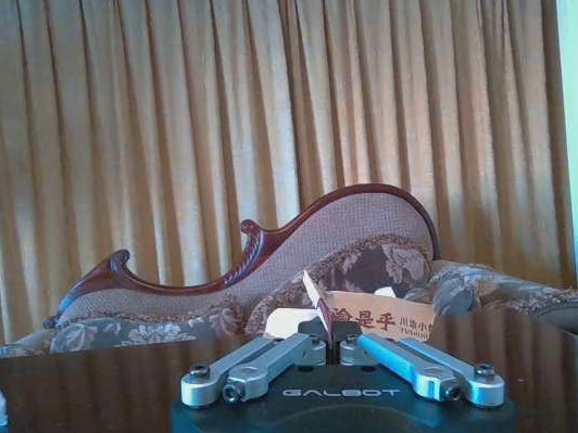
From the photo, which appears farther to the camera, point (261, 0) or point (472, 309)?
point (261, 0)

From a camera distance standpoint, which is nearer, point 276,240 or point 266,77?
point 276,240

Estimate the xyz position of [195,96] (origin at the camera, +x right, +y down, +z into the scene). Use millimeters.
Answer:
(-511, -660, 2369)

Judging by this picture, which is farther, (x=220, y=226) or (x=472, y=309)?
(x=220, y=226)

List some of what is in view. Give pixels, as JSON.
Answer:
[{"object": "printed scrap", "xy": [371, 316]}]

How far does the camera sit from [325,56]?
2.397 metres

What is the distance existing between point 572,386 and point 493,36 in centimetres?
251.1

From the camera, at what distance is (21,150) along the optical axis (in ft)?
7.769

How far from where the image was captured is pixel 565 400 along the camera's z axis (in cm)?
36.4

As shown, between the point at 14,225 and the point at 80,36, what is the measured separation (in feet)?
3.583

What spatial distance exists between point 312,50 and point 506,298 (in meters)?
1.797

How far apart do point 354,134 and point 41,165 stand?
173.0 centimetres

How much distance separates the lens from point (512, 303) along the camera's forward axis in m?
1.020

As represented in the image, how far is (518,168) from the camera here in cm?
240.0

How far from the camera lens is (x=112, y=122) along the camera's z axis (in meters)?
2.369

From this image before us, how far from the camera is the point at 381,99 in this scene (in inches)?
94.82

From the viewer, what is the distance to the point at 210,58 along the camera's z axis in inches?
93.29

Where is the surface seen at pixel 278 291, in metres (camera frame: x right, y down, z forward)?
(-0.037, 0.283, 1.601)
